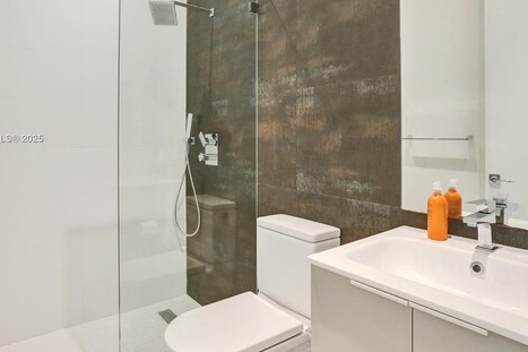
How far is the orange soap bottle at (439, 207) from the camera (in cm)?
121.2
